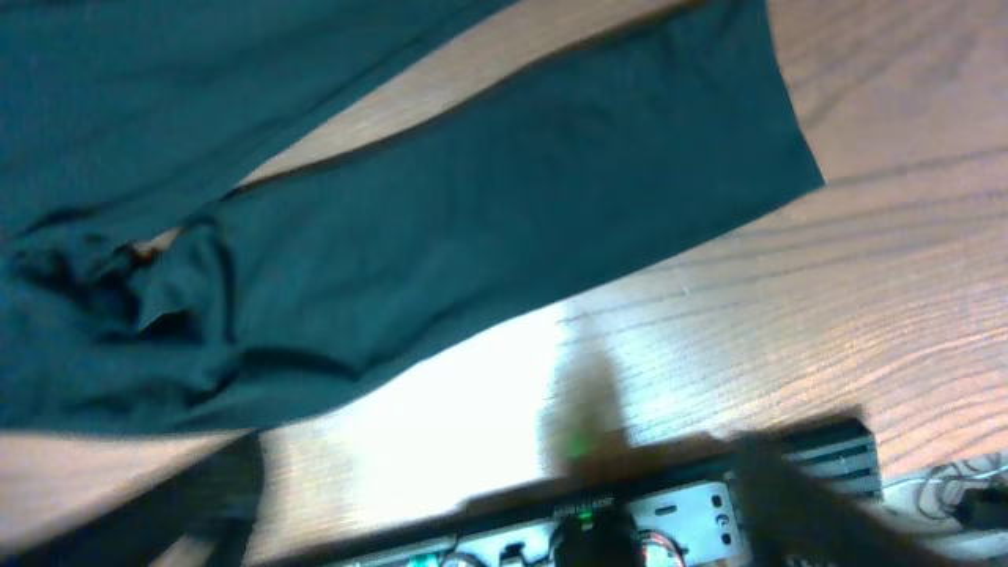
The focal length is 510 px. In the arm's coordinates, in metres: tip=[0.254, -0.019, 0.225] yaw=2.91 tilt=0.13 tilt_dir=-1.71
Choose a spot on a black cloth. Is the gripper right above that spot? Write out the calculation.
Black cloth: at (627, 150)
Spot straight below the gripper: (506, 224)
Gap right in the picture ≈ 0.072 m
Gap up in the picture ≈ 0.046 m
Picture right, in the arm's axes = (cos(yaw), sin(yaw)) = (cos(2.91), sin(2.91)) = (-0.973, 0.230)
Picture up, in the arm's axes = (-sin(yaw), cos(yaw)) = (-0.230, -0.973)
Move = gap right × picture right + gap up × picture up = 0.072 × (-0.973, 0.230) + 0.046 × (-0.230, -0.973) = (-0.081, -0.028) m
Target = tip + move = (0.254, -0.019) + (-0.081, -0.028) = (0.173, -0.047) m
Length of the move = √((-0.081)² + (-0.028)²) = 0.086 m
Lined up (within 0.02 m)? 0.086 ≥ 0.02, so no
